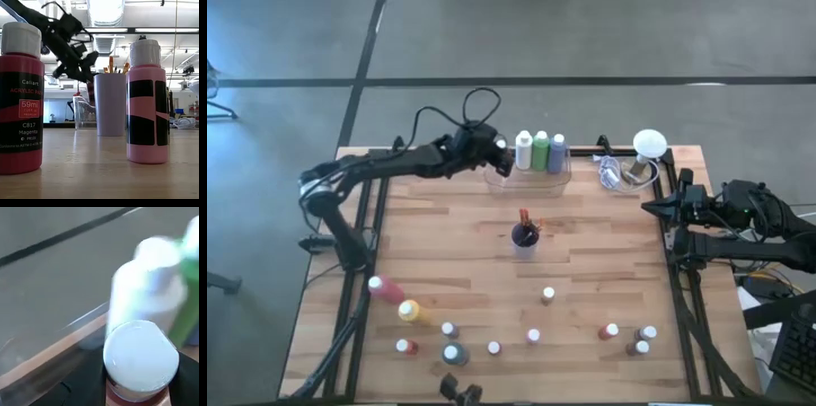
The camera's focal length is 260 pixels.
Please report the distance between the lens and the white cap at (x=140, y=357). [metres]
0.09 meters

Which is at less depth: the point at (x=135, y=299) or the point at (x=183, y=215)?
the point at (x=135, y=299)

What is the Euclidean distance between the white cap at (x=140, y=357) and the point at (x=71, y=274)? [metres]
1.46 meters

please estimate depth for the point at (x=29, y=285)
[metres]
1.46 meters

